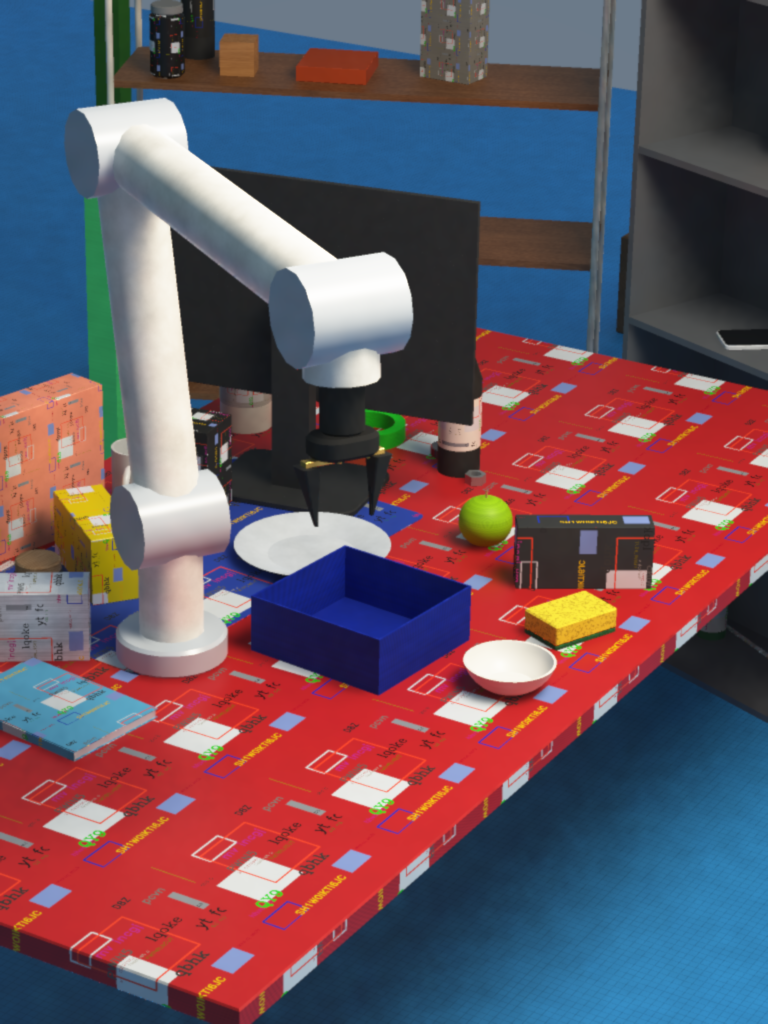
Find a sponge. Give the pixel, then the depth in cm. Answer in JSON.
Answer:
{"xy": [570, 620], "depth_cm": 338.0}

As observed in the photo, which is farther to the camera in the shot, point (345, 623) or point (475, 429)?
point (475, 429)

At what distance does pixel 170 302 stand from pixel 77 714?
0.49 metres

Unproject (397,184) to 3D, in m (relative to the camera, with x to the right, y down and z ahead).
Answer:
(0.035, -0.855, 7.227)

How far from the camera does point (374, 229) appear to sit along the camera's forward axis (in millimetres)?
3631

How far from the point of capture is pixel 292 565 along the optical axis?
357.8cm

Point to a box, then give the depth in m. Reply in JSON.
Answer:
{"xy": [92, 543], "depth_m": 3.433}

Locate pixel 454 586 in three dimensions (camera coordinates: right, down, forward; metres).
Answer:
(0.086, 0.091, 3.384)

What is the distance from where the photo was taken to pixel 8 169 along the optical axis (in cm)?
729.0

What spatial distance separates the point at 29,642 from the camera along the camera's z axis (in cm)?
331.2

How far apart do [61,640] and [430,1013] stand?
815 mm

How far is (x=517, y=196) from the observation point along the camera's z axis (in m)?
7.15

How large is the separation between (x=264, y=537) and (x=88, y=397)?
29.4 centimetres

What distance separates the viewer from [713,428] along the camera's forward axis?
159.45 inches

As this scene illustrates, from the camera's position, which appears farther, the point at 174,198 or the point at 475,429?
the point at 475,429

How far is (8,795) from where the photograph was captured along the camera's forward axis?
3.03 meters

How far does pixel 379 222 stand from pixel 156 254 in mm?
518

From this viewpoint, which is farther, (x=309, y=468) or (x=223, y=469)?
(x=223, y=469)

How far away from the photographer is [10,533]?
357.9 cm
